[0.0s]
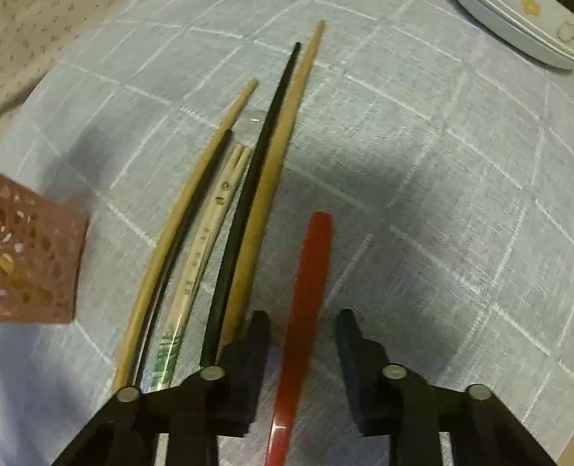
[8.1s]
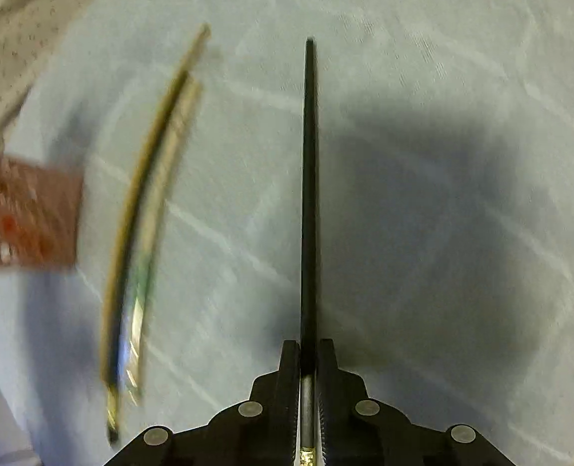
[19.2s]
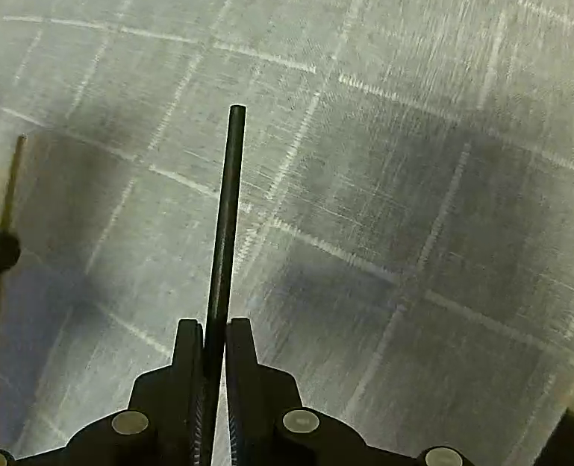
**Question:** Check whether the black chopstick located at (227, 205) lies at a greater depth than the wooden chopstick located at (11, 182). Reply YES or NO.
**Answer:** NO

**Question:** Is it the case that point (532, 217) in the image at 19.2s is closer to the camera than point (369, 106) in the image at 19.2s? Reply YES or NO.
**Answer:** YES

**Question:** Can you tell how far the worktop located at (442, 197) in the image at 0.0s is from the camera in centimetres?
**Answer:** Roughly 12.9 centimetres.

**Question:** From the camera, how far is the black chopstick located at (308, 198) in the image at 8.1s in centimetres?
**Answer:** Estimated at 13.0 centimetres.

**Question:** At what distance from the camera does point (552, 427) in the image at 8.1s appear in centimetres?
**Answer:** Somewhere near 8.0 centimetres.

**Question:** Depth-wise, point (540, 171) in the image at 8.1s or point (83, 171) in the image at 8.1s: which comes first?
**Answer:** Point (540, 171) in the image at 8.1s is the nearer one.

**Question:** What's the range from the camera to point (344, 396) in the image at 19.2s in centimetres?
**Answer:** Its depth is about 17.2 centimetres.

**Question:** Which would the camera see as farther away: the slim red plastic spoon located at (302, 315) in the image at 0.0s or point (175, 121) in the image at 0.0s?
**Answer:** Point (175, 121) in the image at 0.0s lies farther out.

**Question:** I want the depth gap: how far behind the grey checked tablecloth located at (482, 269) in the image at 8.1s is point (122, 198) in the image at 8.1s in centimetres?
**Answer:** Point (122, 198) in the image at 8.1s is farther by 6.1 centimetres.

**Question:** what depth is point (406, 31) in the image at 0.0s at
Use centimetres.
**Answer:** Estimated at 16.0 centimetres.

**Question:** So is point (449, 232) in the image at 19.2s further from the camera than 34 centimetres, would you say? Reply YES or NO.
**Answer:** NO

